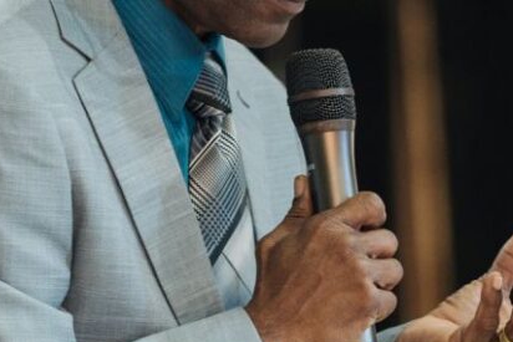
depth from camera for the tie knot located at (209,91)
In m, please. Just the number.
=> 1.47
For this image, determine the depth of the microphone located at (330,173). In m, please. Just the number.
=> 1.32
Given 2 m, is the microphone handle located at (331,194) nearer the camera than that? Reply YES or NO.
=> YES.
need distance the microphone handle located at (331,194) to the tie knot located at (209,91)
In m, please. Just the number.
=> 0.20
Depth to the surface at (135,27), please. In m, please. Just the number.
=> 1.44
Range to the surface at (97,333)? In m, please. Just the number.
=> 1.35
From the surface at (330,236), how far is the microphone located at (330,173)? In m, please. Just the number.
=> 0.05
